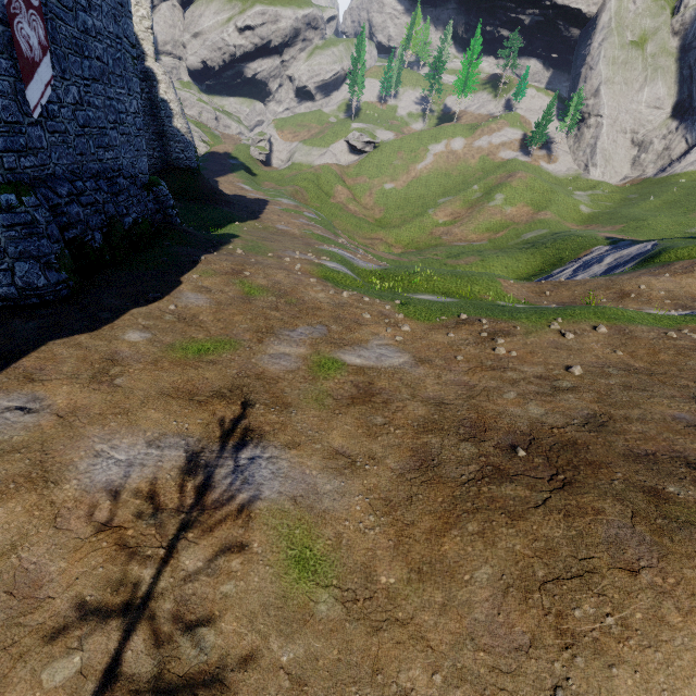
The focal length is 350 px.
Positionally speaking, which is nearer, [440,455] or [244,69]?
[440,455]

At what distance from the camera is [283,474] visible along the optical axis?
241 inches

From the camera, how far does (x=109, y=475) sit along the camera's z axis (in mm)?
5473

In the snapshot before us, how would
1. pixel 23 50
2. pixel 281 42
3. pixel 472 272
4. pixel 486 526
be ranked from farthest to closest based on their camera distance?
pixel 281 42
pixel 472 272
pixel 23 50
pixel 486 526

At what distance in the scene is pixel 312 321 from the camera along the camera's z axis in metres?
11.3

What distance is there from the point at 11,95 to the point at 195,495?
11.3 meters

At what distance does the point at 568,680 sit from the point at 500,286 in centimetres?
1842

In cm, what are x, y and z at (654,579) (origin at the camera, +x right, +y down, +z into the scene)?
(357, 270, 406)

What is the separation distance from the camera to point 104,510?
201 inches

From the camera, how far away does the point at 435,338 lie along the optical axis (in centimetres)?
1127

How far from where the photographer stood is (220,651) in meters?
4.12

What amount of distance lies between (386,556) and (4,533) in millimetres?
5156

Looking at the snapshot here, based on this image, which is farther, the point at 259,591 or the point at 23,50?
the point at 23,50

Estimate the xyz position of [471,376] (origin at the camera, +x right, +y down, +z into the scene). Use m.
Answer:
(3.19, 0.75, 9.00)

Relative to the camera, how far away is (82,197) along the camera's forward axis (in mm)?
11508

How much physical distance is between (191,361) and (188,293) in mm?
3980

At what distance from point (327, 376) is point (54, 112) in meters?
11.6

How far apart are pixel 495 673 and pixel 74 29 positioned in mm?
18573

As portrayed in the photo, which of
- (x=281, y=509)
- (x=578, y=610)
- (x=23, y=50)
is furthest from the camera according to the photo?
(x=23, y=50)

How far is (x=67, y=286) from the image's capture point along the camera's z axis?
32.7ft

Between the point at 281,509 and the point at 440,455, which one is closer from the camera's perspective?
the point at 281,509

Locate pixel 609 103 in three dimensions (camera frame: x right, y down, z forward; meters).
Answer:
(48.80, -45.56, 64.94)

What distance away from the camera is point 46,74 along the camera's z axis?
32.4 feet
